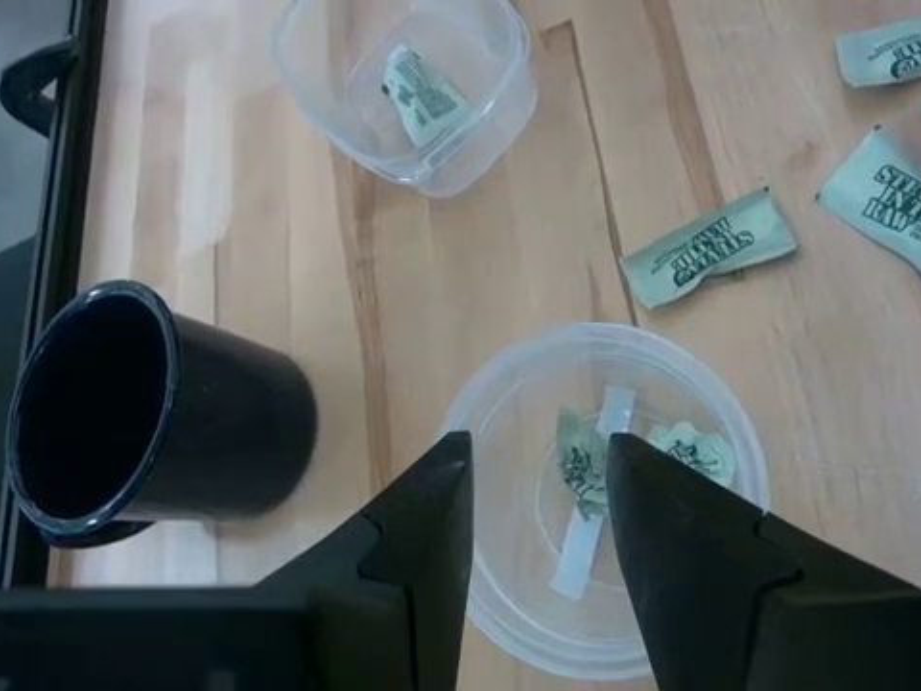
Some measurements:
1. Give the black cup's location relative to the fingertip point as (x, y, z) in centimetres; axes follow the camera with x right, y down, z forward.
(-12.6, 0.8, 11.3)
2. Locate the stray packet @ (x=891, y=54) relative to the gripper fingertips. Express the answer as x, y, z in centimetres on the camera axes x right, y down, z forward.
(14.2, -13.0, 12.1)
